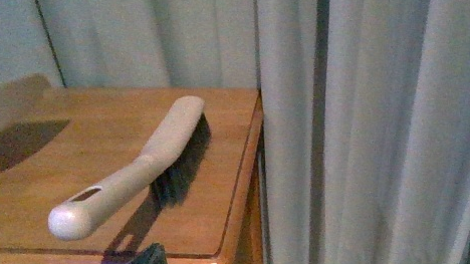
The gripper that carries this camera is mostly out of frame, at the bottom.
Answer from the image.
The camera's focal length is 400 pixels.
To bring the tool in line with the brush @ (169, 159), nudge it left.
Moving straight along its axis, the tool tip reaches the level of the brush @ (169, 159) after 0.264 meters.
